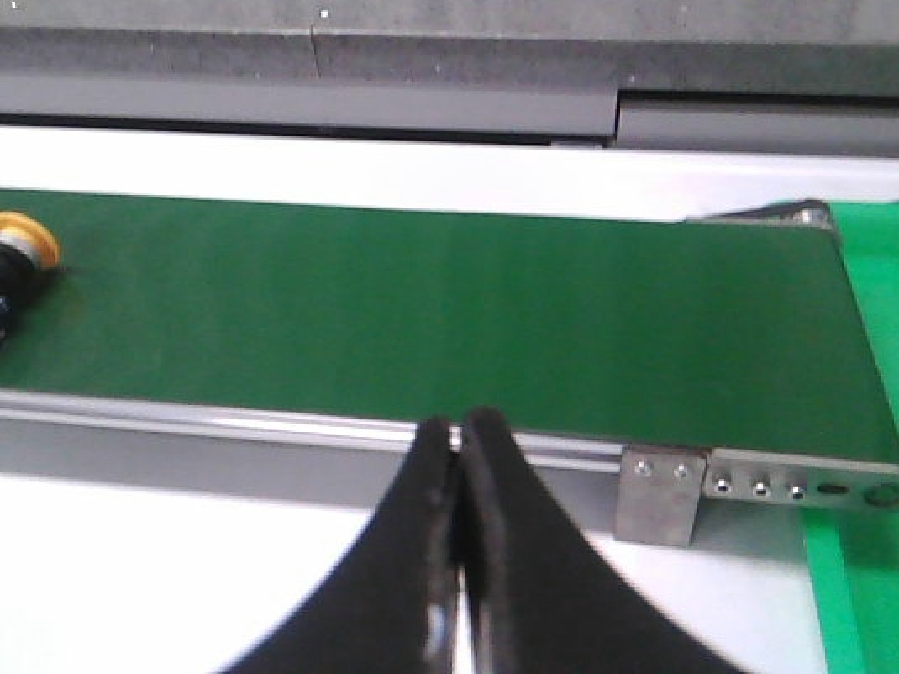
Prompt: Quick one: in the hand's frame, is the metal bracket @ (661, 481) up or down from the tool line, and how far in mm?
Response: Down 138 millimeters.

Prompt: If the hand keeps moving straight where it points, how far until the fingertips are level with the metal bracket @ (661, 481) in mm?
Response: Around 191 millimeters.

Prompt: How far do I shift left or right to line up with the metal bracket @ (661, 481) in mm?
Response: Right 82 millimeters.

